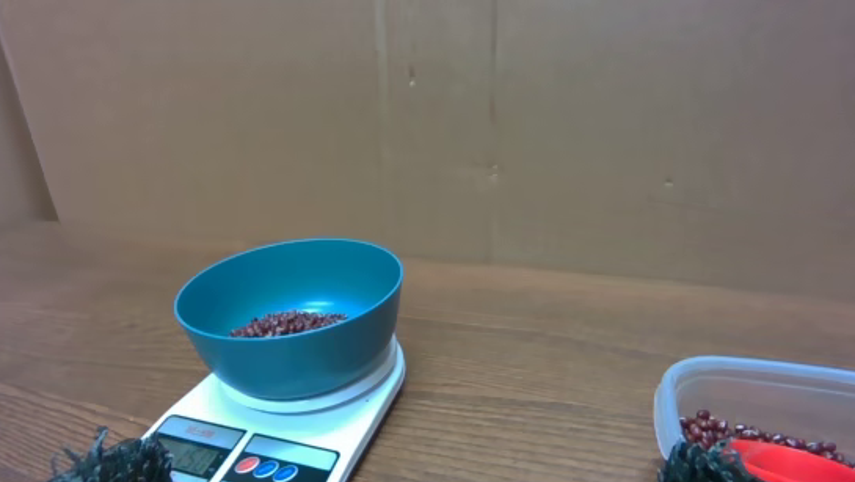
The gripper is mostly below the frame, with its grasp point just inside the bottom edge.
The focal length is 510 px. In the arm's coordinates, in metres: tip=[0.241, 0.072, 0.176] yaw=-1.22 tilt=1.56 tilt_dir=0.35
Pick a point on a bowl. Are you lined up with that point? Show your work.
Bowl: at (312, 275)
Going straight down, the gripper lands: below the image
Error right in the image ≈ -0.103 m
Error up in the image ≈ 0.348 m
Image right, in the arm's axes = (cos(yaw), sin(yaw)) = (cos(-1.22), sin(-1.22)) = (0.344, -0.939)
Image up, in the arm's axes = (-sin(yaw), cos(yaw)) = (0.939, 0.344)
Move = error right * image right + error up * image up = -0.103 * (0.344, -0.939) + 0.348 * (0.939, 0.344) = (0.291, 0.216) m
Target = tip + move = (0.241, 0.072) + (0.291, 0.216) = (0.532, 0.288) m
Length of the move = sqrt(0.291^2 + 0.216^2) = 0.362 m
Lined up (within 0.02 m)? 0.362 >= 0.02, so no
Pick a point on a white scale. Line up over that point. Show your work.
White scale: at (267, 454)
Going straight down, the gripper lands: below the image
Error right in the image ≈ -0.108 m
Error up in the image ≈ 0.181 m
Image right, in the arm's axes = (cos(yaw), sin(yaw)) = (cos(-1.22), sin(-1.22)) = (0.344, -0.939)
Image up, in the arm's axes = (-sin(yaw), cos(yaw)) = (0.939, 0.344)
Move = error right * image right + error up * image up = -0.108 * (0.344, -0.939) + 0.181 * (0.939, 0.344) = (0.133, 0.164) m
Target = tip + move = (0.241, 0.072) + (0.133, 0.164) = (0.374, 0.236) m
Length of the move = sqrt(0.133^2 + 0.164^2) = 0.211 m
Lined up to begin with (within 0.02 m)? 0.211 >= 0.02, so no
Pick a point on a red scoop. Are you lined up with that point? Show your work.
Red scoop: at (783, 463)
Going straight down, the gripper lands: below the image
Error right in the image ≈ 0.179 m
Error up in the image ≈ 0.122 m
Image right, in the arm's axes = (cos(yaw), sin(yaw)) = (cos(-1.22), sin(-1.22)) = (0.344, -0.939)
Image up, in the arm's axes = (-sin(yaw), cos(yaw)) = (0.939, 0.344)
Move = error right * image right + error up * image up = 0.179 * (0.344, -0.939) + 0.122 * (0.939, 0.344) = (0.176, -0.126) m
Target = tip + move = (0.241, 0.072) + (0.176, -0.126) = (0.417, -0.054) m
Length of the move = sqrt(0.176^2 + (-0.126)^2) = 0.216 m
Lined up (within 0.02 m)? 0.216 >= 0.02, so no
